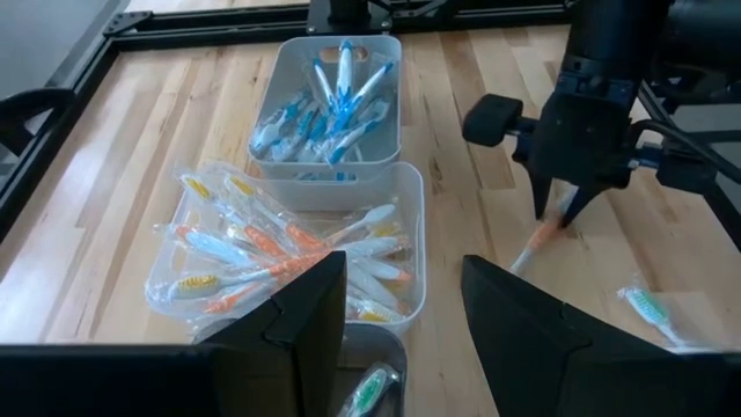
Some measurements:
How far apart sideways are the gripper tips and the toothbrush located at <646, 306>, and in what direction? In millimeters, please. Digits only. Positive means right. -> +222
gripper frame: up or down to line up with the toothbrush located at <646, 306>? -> down
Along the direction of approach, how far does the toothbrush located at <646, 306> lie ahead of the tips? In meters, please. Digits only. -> 0.174
